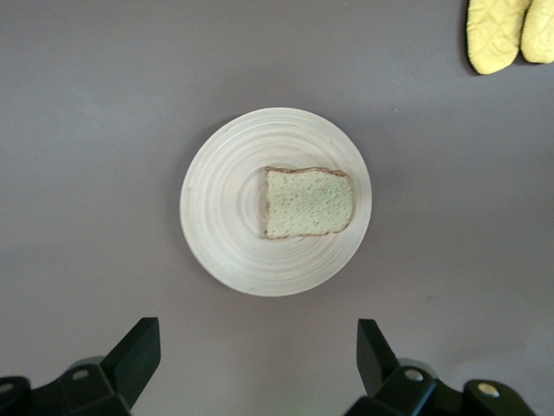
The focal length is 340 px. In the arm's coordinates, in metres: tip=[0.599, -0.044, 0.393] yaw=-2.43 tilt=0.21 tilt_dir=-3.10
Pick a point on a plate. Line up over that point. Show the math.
Plate: at (223, 185)
Spot straight below the gripper: (232, 199)
Offset right in the image ≈ -0.012 m
Offset up in the image ≈ 0.022 m
Image right, in the arm's axes = (cos(yaw), sin(yaw)) = (cos(-2.43), sin(-2.43)) = (-0.757, -0.653)
Image up, in the arm's axes = (-sin(yaw), cos(yaw)) = (0.653, -0.757)
Move = offset right · image right + offset up · image up = -0.012 · (-0.757, -0.653) + 0.022 · (0.653, -0.757) = (0.023, -0.009) m
New position = tip + move = (0.599, -0.044) + (0.023, -0.009) = (0.622, -0.053) m
Length of the move = √(0.023² + (-0.009)²) = 0.025 m
Lined up to begin with (within 0.02 m)? 0.025 ≥ 0.02, so no
